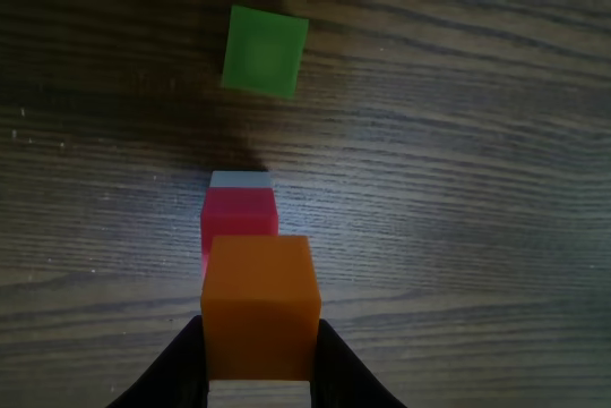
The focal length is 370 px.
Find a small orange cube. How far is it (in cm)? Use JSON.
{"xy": [260, 295], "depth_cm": 7.9}
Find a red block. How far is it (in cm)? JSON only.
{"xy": [238, 209], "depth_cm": 12.3}
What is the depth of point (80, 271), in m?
0.183
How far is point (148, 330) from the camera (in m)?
0.199
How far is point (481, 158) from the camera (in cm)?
16.8
